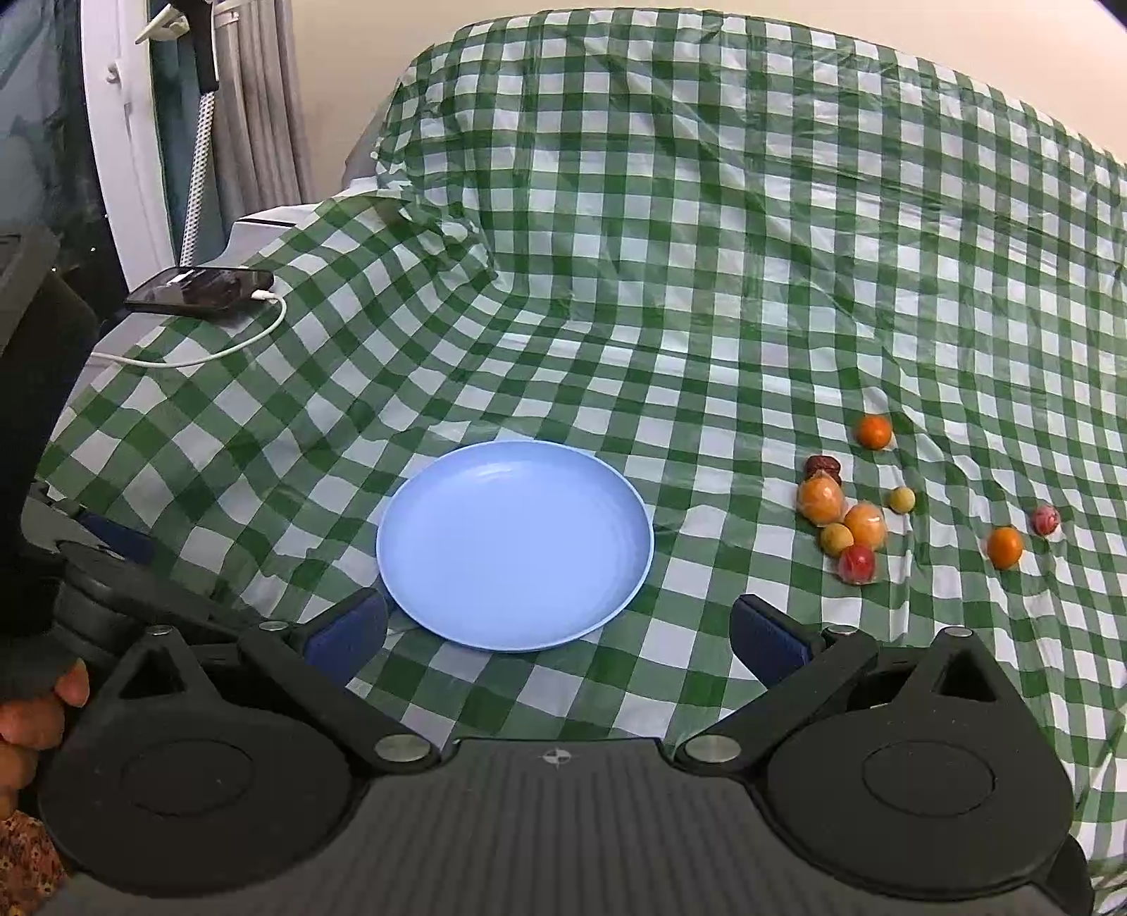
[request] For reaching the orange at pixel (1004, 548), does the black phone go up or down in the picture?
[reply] down
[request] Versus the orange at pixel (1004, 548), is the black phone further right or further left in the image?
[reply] left
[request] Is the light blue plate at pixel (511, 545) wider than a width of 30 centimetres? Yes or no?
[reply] No.
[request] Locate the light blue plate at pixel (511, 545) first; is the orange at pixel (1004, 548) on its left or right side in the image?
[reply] right
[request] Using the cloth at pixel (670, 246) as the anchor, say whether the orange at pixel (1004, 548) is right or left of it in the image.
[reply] right
